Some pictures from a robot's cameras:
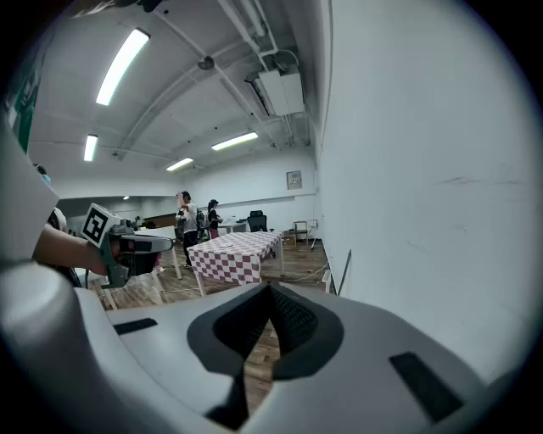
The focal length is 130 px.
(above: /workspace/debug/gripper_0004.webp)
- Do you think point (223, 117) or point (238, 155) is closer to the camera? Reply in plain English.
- Of point (223, 117) and point (238, 155), the camera is closer to point (223, 117).
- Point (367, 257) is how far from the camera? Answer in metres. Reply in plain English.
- The scene depth at point (367, 257) is 0.60 m.
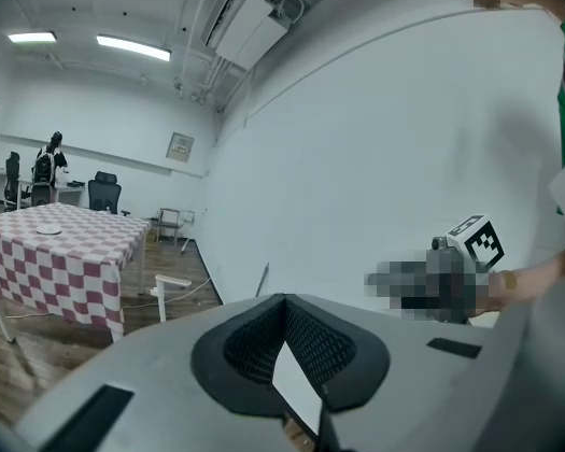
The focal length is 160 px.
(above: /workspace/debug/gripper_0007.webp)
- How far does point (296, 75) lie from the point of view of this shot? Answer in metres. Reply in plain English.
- From where the picture was taken, point (296, 75) is about 1.05 m away.
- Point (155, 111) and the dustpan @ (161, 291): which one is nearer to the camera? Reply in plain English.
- Comparing point (155, 111) with the dustpan @ (161, 291), the nearer to the camera is the dustpan @ (161, 291).
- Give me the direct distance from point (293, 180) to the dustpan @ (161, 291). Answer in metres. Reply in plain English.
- The segment joining point (293, 180) and the dustpan @ (161, 291) has a length of 0.82 m.
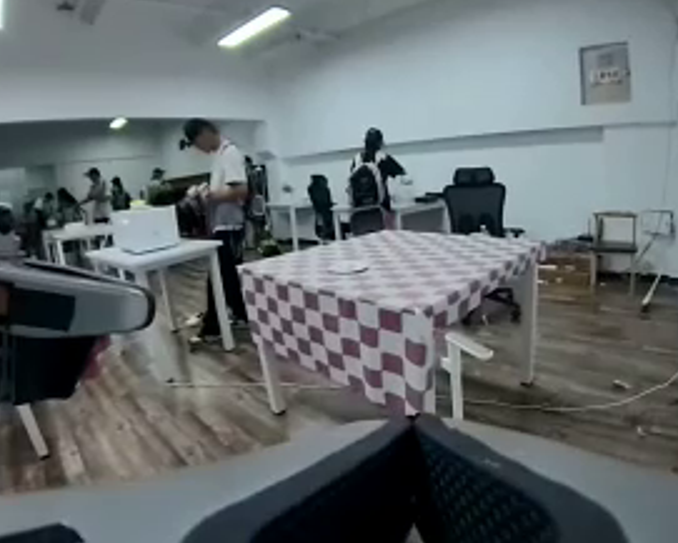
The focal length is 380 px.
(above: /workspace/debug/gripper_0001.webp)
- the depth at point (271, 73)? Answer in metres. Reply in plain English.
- As far as I can tell, point (271, 73) is 5.71 m from the camera.
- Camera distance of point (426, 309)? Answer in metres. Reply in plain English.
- As far as I can tell, point (426, 309) is 0.98 m from the camera.
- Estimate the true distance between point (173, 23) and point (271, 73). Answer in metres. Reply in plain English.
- The actual distance between point (173, 23) and point (271, 73) is close to 1.74 m.
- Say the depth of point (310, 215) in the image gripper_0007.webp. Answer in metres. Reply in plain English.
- Point (310, 215) in the image gripper_0007.webp has a depth from the camera of 0.78 m.
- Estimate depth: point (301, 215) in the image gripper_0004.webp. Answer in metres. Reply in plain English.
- Point (301, 215) in the image gripper_0004.webp lies at roughly 3.88 m from the camera.
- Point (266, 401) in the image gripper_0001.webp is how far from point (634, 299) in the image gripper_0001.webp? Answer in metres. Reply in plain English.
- The straight-line distance between point (634, 299) in the image gripper_0001.webp and point (266, 401) in the image gripper_0001.webp is 2.79 m.
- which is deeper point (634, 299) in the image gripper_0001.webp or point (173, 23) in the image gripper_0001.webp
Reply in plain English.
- Between point (634, 299) in the image gripper_0001.webp and point (173, 23) in the image gripper_0001.webp, the more distant from the lens is point (173, 23) in the image gripper_0001.webp.
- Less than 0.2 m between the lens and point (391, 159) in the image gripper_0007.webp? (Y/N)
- N
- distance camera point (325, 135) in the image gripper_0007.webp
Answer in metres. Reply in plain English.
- Point (325, 135) in the image gripper_0007.webp is at a depth of 0.76 m.
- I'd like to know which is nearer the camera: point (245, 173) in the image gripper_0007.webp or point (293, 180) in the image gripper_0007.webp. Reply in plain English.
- Between point (245, 173) in the image gripper_0007.webp and point (293, 180) in the image gripper_0007.webp, the lens is nearest to point (293, 180) in the image gripper_0007.webp.
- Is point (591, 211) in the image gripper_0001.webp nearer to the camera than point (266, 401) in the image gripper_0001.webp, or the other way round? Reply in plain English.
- Between point (266, 401) in the image gripper_0001.webp and point (591, 211) in the image gripper_0001.webp, the one that comes first in depth is point (266, 401) in the image gripper_0001.webp.
